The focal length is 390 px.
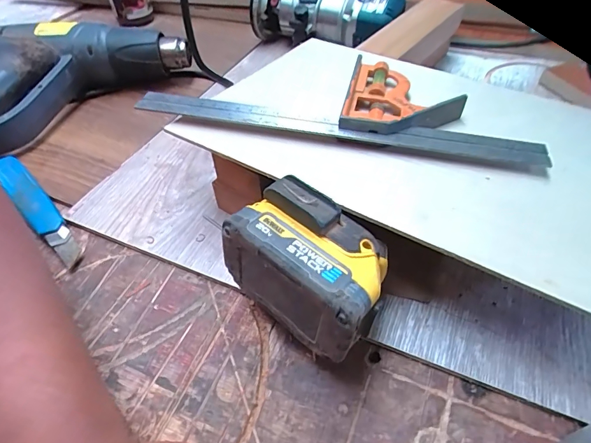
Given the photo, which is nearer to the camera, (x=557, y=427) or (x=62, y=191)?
(x=557, y=427)

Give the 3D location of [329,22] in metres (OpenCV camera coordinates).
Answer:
(0.044, -0.259, 0.503)

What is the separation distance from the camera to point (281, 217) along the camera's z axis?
0.239 metres

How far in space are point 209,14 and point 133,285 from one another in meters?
0.541

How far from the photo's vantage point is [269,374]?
26.6 cm

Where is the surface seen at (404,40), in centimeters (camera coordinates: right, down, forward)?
(12.0, -20.0, 42.6)

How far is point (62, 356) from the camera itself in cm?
21.8

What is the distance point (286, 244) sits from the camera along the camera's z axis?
225 mm

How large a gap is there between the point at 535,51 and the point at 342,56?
29.2 centimetres

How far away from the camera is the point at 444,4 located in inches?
19.11

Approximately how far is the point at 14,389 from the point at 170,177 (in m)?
0.236

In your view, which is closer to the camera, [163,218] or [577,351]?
[577,351]

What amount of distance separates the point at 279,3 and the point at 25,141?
0.363 meters

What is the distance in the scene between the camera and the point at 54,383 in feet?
0.669

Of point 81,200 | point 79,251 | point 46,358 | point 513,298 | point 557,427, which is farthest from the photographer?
point 81,200

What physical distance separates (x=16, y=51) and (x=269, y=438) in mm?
508

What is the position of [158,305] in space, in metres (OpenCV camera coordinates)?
(-0.109, 0.066, 0.306)

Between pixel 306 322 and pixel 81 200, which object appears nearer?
pixel 306 322

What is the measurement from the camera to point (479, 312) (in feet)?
0.925

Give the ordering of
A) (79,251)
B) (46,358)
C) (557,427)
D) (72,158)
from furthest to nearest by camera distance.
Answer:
(72,158), (79,251), (557,427), (46,358)

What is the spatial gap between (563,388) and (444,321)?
78 mm

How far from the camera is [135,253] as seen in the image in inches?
13.31

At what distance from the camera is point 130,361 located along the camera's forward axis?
0.277m
